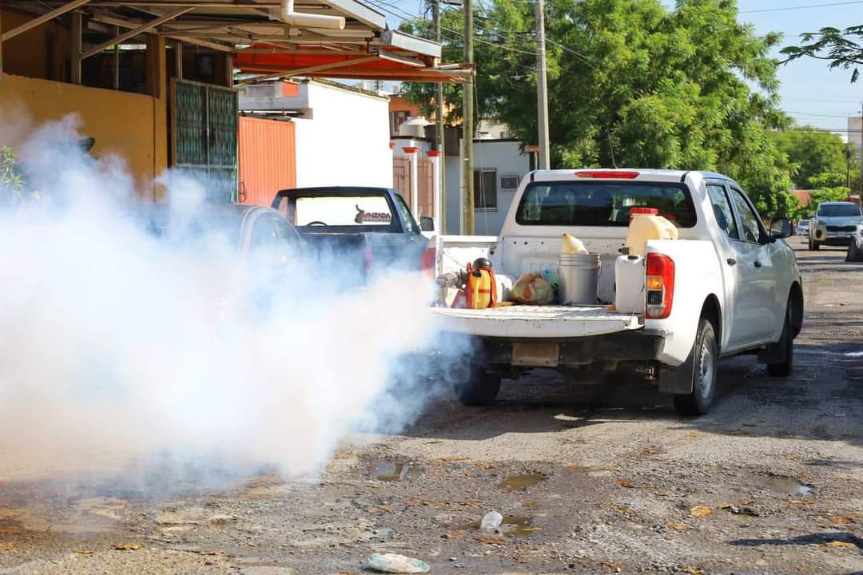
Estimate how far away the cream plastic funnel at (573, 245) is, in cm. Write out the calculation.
Opposite edges: (562, 252), (588, 252)
Actual span: about 20.9 cm
Span in pixels = 588 - 562 = 26 px
Focal length: about 1220 px
Distance from the camera = focal length * actual span / span in pixels = 1220 * 20.9 / 26 = 980.7 cm
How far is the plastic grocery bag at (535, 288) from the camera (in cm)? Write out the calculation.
Opposite edges: (510, 288), (554, 288)
Actual span: about 35.0 cm
Span in pixels = 554 - 510 = 44 px
Distance from the camera = focal length * actual span / span in pixels = 1220 * 35.0 / 44 = 970.5 cm
